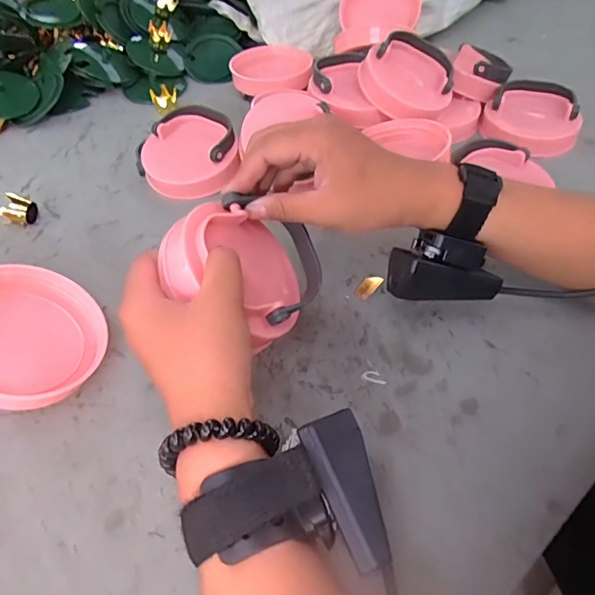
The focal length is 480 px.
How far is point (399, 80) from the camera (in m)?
0.476
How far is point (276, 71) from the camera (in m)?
0.561
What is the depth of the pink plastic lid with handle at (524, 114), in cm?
50.5
